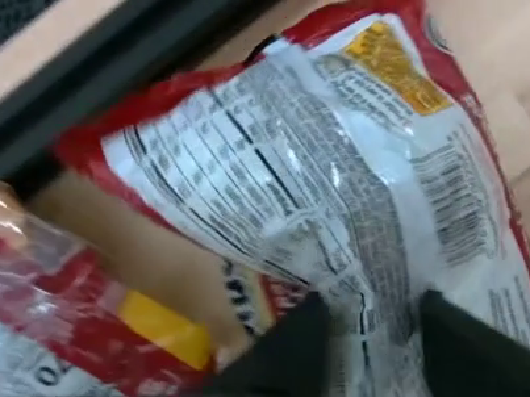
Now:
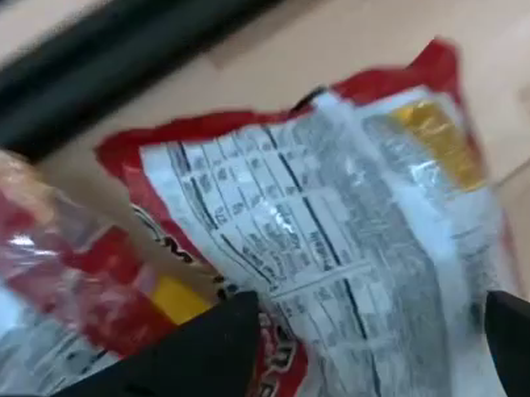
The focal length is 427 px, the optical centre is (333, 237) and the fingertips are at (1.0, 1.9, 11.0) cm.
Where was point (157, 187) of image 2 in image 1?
[123, 176]
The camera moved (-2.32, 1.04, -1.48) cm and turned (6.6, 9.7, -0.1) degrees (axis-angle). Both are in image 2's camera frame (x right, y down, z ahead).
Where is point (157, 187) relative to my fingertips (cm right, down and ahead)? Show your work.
Match in image 1: (123, 176)
Lens distortion: small
Corrected for the turn = (123, 176) rotated by (-6.6, -9.7, 0.1) degrees = (27, 221)
Disparity in x = 27 - 157 = -130 px
Pixels from centre = 27 - 333 = -306 px
Depth = (focal length * move right - pixels from centre * move ahead) / disparity = (427 * (-2.32) - (-306) * (-1.48)) / (-130) = (-990.64 - 452.88) / (-130) = -1443.52 / (-130) = 11.1 cm
Right of the camera = (x - centre x) * depth / focal length = (157 - 333) * 11.1 / 427 = -4.6 cm
Down from the camera = (y - centre y) * depth / focal length = (187 - 237) * 11.1 / 427 = -1.3 cm
From the fingertips = (right, down, depth) - fingertips = (-4.6, -1.3, 11.1) - (1.0, 1.9, 11.0) = (-5.6, -3.2, 0.1) cm
Between the fingers? no
